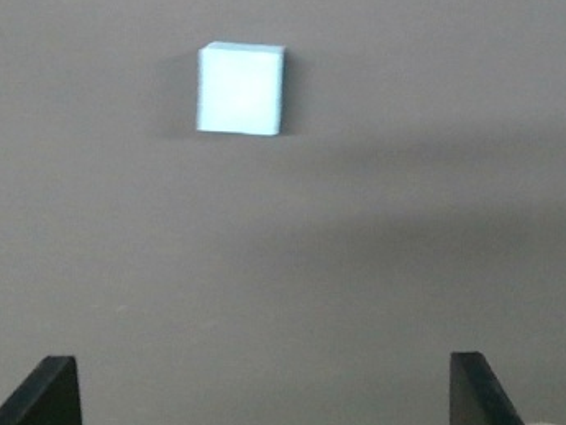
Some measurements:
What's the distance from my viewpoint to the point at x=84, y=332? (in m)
0.612 m
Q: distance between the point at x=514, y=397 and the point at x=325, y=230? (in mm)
250 mm
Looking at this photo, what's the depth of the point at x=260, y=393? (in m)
0.627 m
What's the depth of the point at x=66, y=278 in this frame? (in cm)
59.4 cm
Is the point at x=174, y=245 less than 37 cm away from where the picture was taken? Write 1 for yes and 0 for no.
0
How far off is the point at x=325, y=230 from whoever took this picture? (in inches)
22.3 in
